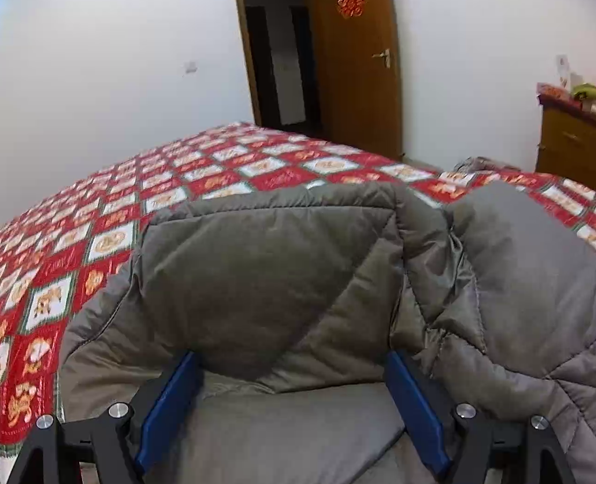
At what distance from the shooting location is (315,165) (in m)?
0.599

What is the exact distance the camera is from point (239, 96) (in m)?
2.026

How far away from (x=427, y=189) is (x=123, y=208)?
24.09 inches

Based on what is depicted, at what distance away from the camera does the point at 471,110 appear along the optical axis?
4.774ft

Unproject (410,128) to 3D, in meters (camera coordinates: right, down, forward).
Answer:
(0.862, -0.888, 1.971)

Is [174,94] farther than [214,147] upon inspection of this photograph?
Yes

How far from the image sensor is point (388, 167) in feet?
1.843

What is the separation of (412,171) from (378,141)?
1881 millimetres

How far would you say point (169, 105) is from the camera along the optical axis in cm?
175.9

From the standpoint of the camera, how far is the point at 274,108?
3.607 meters

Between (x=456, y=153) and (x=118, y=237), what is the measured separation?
78.38 inches

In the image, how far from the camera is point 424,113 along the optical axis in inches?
70.54

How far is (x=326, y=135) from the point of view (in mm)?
2790

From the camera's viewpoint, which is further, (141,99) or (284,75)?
(284,75)

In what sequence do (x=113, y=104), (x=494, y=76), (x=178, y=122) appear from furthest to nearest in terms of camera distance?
(x=178, y=122), (x=113, y=104), (x=494, y=76)

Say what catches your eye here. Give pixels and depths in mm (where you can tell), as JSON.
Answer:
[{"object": "puffy grey jacket", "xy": [288, 281]}, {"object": "bed", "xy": [112, 216], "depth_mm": 524}, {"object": "wooden dresser", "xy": [589, 151]}, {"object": "red patchwork bedspread", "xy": [56, 253], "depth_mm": 428}]

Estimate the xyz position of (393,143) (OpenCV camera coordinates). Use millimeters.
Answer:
(755, -801, 2112)

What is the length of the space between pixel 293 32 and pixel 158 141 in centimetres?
274.0
